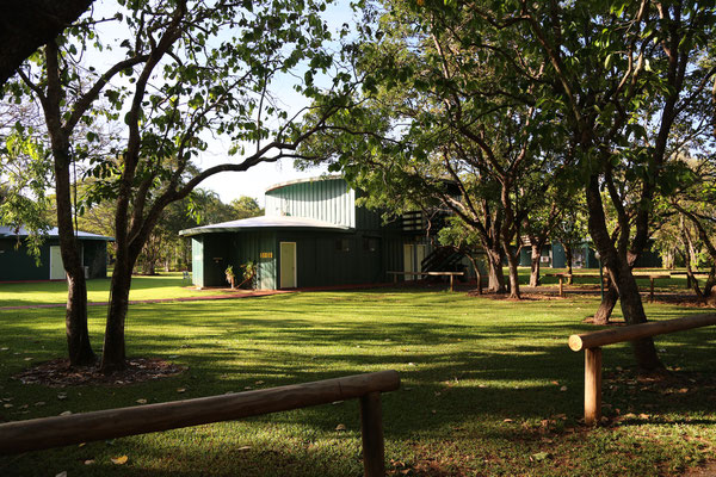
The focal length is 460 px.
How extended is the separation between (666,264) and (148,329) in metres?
45.8

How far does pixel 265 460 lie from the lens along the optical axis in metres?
3.70

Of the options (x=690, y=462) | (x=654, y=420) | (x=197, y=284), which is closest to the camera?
(x=690, y=462)

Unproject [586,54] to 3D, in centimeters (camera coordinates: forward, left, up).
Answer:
(557, -275, 222)

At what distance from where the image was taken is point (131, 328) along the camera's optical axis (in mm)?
10578

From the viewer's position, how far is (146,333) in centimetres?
992

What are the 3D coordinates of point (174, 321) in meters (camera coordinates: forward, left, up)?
(11.98, 4.75, -2.15)

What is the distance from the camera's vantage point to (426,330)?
1010cm

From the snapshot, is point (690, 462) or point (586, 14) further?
point (586, 14)

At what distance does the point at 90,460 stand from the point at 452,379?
4.09 meters

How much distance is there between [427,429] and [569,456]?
1204 mm

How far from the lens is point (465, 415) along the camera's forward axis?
4691 mm

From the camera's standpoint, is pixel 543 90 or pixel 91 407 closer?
pixel 91 407

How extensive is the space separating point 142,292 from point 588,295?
64.7 feet

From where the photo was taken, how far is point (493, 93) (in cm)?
682

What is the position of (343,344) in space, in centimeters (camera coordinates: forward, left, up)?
(857, 28, -196)

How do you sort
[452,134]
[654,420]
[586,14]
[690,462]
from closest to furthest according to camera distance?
[690,462]
[654,420]
[586,14]
[452,134]

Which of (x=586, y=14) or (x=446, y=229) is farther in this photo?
(x=446, y=229)

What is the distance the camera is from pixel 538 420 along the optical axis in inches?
179

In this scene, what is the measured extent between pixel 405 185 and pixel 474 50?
8.30m

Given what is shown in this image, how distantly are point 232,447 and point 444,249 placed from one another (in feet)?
75.2

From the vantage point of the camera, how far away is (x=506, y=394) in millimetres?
5391

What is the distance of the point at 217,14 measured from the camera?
7.38 meters
